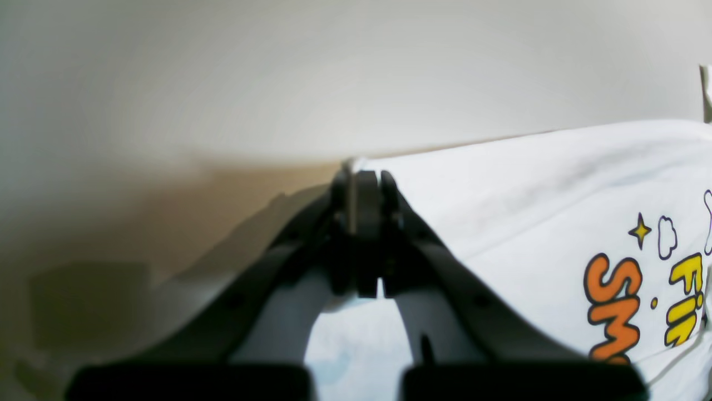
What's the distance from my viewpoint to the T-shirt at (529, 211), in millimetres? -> 206 mm
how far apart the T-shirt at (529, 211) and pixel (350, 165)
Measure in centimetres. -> 12.8 cm
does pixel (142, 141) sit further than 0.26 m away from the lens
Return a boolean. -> False
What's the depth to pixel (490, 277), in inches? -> 7.8 in
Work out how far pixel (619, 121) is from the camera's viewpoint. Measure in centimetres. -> 23.6 cm
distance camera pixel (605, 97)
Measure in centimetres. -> 23.3 cm
